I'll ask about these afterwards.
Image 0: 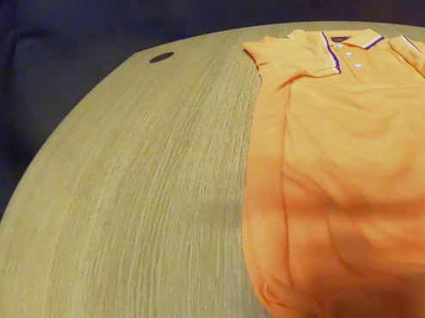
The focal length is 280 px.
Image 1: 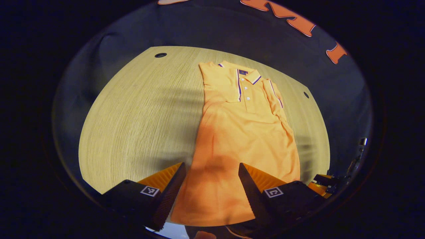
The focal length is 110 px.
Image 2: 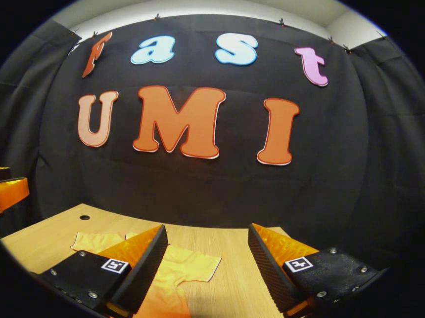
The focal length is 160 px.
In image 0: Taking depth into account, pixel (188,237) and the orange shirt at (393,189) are 15.2 cm apart.
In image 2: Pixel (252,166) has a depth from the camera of 64.3 cm.
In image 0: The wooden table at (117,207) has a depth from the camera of 24.3 cm.
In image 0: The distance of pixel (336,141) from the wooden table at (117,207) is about 20.4 cm.
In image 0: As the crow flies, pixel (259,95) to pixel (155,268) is 22.6 cm.
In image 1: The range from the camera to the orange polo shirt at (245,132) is 24.4 cm.
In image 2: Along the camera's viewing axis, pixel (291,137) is 63.0 cm out.
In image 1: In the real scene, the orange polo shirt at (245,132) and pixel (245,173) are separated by 13.8 cm, point to point.
